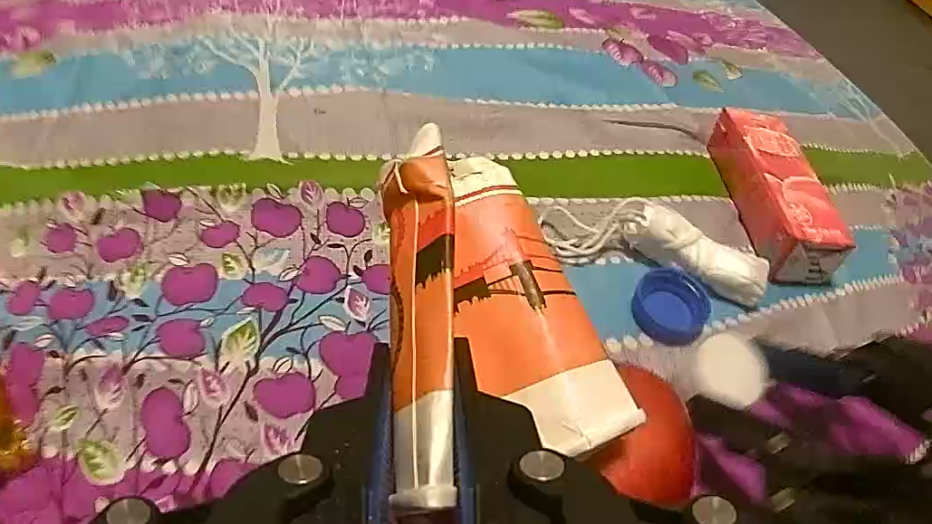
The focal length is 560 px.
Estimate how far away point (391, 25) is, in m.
0.389
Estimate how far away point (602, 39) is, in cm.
42.1
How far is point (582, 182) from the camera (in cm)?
29.1
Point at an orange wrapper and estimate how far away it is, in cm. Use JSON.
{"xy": [415, 183], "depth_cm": 13.9}
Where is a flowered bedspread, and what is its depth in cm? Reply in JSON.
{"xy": [148, 147], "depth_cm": 26.8}
